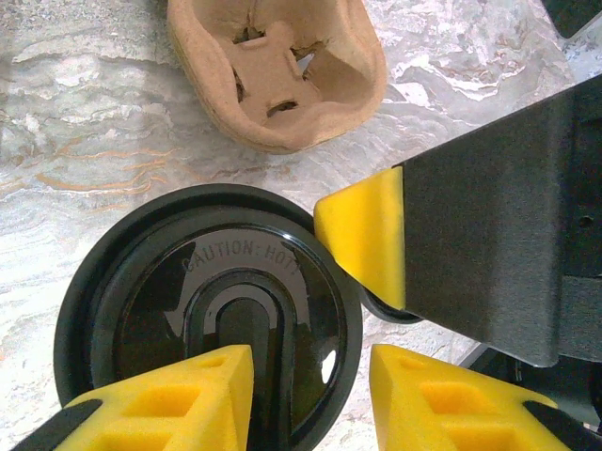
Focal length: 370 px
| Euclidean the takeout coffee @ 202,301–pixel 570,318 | 0.089 meters |
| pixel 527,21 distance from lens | 0.376 meters |
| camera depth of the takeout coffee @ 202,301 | 0.106 meters |
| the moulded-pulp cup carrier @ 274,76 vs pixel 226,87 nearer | pixel 226,87 |
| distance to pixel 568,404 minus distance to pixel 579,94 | 0.182 meters |
